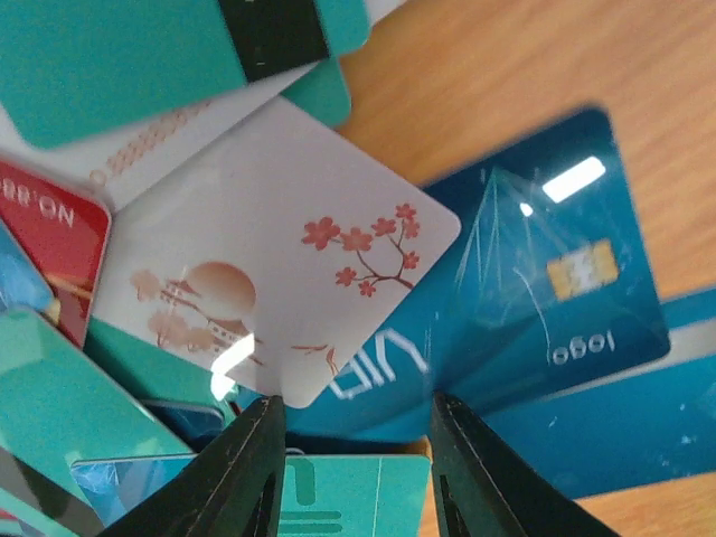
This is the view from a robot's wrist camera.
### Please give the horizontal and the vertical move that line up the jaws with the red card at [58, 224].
1.9 inches to the left; 1.8 inches up

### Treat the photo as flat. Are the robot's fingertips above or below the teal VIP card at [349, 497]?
above

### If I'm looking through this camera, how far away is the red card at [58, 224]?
2.8 inches

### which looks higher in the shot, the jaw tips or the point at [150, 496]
the jaw tips

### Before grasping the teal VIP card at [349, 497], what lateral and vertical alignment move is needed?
0.1 inches to the left; 1.0 inches down

